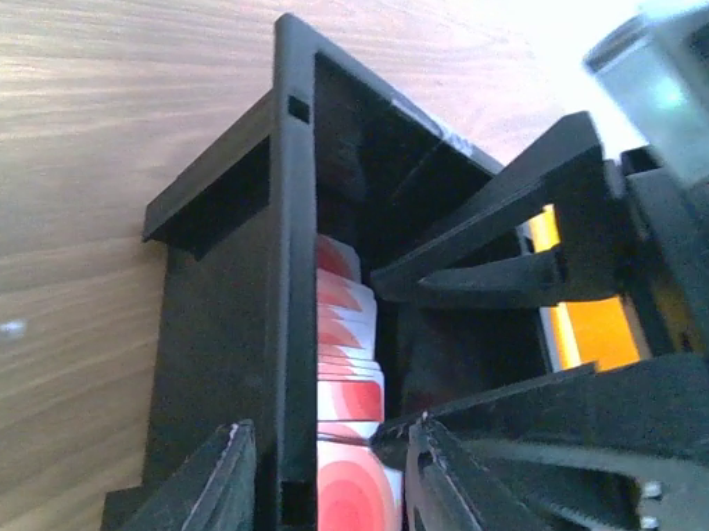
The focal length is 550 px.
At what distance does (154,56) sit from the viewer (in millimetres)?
212

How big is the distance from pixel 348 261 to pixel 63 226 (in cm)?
11.2

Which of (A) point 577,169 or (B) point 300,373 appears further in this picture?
(A) point 577,169

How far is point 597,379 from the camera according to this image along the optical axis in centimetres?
11.0

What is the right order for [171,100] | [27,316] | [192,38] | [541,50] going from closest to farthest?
[27,316] < [171,100] < [192,38] < [541,50]

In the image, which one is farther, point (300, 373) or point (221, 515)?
point (300, 373)

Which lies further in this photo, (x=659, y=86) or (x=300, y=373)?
(x=300, y=373)

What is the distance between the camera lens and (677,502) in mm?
110

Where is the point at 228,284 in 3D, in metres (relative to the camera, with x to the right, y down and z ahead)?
(-0.034, 0.005, 0.145)

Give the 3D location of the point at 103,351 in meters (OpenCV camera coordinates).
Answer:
(-0.074, 0.025, 0.156)

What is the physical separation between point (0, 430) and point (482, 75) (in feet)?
1.460

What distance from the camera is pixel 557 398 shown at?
0.372 feet

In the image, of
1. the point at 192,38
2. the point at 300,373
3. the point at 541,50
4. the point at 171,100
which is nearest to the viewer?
the point at 300,373

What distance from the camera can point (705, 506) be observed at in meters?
0.104

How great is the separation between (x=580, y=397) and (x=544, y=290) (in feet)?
0.239

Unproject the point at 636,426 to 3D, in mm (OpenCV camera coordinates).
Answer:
(51, 29, 100)

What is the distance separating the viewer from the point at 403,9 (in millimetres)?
406

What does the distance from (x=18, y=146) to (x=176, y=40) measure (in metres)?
0.092

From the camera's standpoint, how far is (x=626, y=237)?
15.9 cm

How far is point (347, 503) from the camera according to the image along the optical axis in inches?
6.99

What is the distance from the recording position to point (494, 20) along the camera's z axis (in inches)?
22.11

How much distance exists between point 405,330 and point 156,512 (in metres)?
0.173

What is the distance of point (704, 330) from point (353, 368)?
12.2 cm
